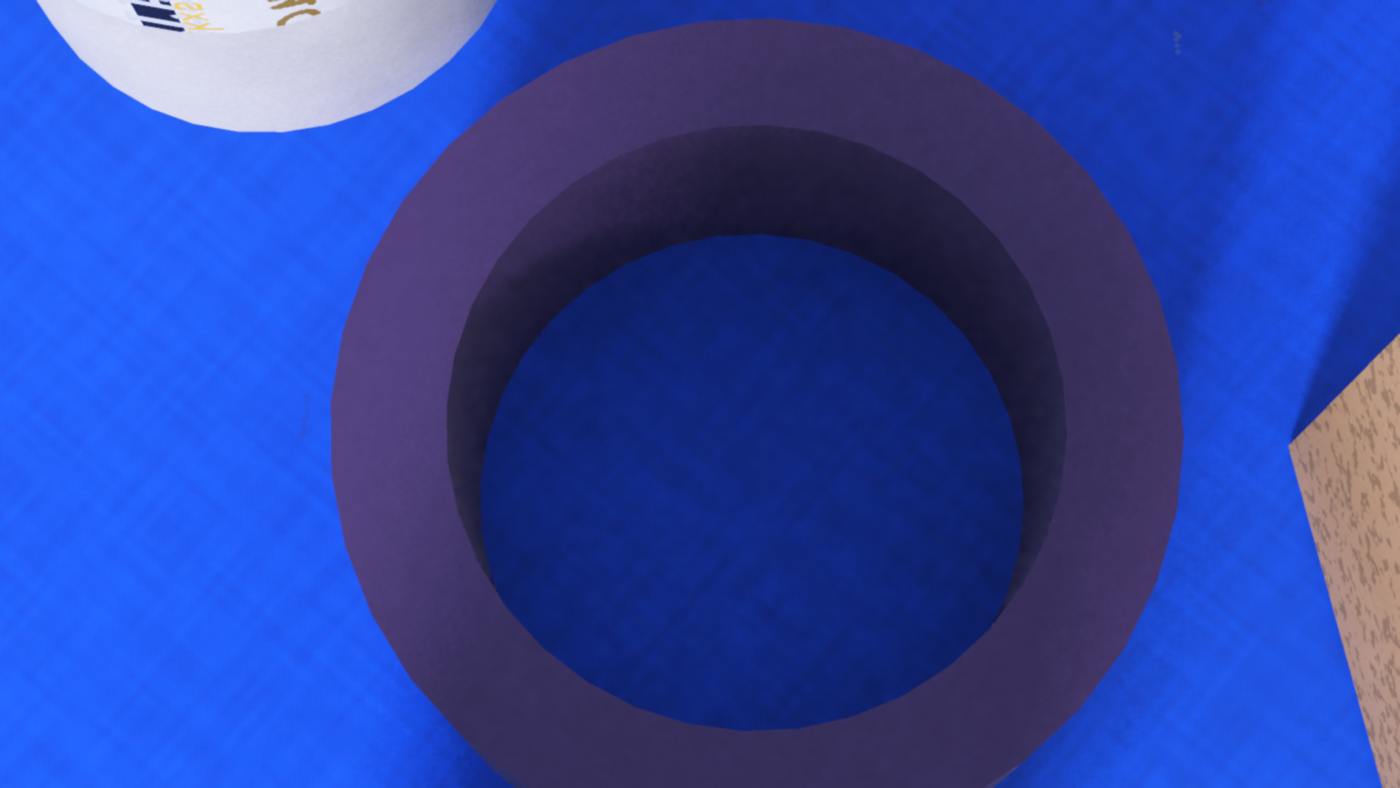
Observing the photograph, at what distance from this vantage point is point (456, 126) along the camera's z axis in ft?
1.270

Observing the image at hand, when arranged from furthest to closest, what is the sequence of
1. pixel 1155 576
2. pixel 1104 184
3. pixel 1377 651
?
pixel 1104 184 → pixel 1377 651 → pixel 1155 576

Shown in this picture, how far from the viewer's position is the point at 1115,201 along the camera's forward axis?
1.259ft

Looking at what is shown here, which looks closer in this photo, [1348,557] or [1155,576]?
[1155,576]

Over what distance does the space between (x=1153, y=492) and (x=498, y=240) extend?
8.6 cm

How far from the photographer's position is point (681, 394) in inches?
14.87

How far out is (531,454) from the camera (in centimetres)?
37.6

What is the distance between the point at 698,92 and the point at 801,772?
0.086m

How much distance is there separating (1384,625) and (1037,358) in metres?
0.057

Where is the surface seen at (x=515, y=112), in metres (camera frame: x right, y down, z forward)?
(-0.023, -0.035, 0.337)

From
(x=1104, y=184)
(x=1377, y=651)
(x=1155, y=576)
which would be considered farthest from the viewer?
(x=1104, y=184)

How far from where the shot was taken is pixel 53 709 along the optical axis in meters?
0.368

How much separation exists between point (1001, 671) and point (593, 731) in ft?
0.162

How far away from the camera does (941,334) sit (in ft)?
1.245

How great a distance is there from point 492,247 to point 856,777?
0.079 meters

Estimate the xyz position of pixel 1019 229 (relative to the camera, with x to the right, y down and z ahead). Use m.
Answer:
(0.040, -0.020, 0.333)

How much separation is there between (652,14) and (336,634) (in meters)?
0.101

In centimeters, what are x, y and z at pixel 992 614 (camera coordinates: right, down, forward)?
(4.0, 3.1, 37.0)

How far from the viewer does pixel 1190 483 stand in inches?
14.73

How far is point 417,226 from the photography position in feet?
1.094

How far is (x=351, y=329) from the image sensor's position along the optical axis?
33.1 centimetres

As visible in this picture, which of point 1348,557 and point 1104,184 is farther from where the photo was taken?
point 1104,184
